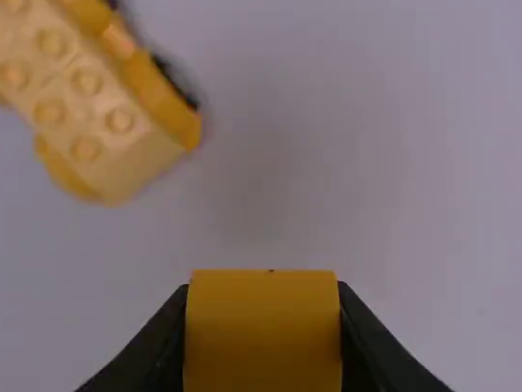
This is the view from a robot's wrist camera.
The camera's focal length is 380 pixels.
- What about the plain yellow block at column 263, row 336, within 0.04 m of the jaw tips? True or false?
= true
